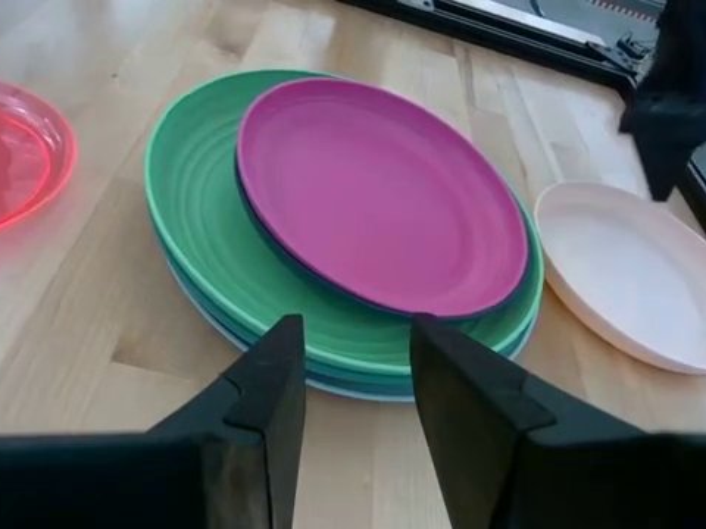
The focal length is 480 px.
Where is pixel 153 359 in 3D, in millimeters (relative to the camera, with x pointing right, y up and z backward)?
(-102, -48, -235)

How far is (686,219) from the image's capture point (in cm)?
50.3

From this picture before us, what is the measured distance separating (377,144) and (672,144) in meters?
0.213

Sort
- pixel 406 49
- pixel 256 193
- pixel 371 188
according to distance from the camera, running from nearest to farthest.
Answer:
pixel 256 193
pixel 371 188
pixel 406 49

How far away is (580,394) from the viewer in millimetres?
312

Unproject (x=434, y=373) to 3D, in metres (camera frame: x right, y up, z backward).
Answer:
(0.015, -0.020, -0.090)

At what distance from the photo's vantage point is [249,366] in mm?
77

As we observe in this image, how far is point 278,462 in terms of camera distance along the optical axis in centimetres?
6.8

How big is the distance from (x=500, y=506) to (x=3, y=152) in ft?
1.122

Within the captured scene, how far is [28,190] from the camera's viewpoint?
0.272m

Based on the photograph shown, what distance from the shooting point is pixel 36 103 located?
314 mm

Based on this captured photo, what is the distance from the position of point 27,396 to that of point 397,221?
0.714 feet

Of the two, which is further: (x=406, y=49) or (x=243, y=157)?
(x=406, y=49)

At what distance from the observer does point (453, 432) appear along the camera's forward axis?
0.270ft

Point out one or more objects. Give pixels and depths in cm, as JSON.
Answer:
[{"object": "green plate", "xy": [191, 193], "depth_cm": 26.8}, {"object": "magenta plate", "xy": [374, 193], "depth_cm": 30.6}, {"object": "peach plate", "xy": [639, 279], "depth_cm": 41.0}]

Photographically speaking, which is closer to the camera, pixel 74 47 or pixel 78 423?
pixel 78 423

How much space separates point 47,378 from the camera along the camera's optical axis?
0.212m

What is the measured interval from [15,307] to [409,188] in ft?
0.787
